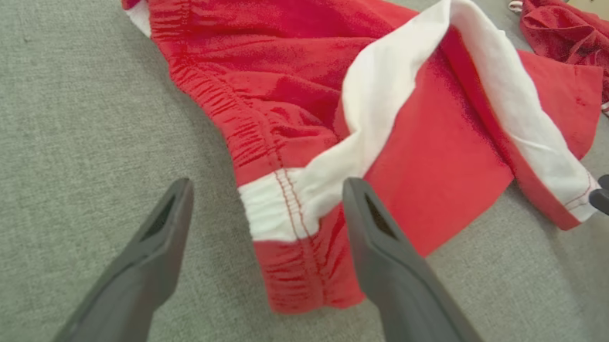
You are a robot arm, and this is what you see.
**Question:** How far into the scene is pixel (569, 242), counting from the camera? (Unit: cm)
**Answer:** approx. 21.6 cm

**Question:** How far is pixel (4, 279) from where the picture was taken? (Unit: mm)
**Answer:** approx. 104 mm

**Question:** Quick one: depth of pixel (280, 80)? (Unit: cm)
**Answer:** approx. 15.5 cm

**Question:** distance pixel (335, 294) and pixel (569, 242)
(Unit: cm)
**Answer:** approx. 16.3 cm

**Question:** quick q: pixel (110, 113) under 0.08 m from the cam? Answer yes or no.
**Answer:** no

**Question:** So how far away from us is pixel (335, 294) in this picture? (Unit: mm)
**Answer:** approx. 120 mm

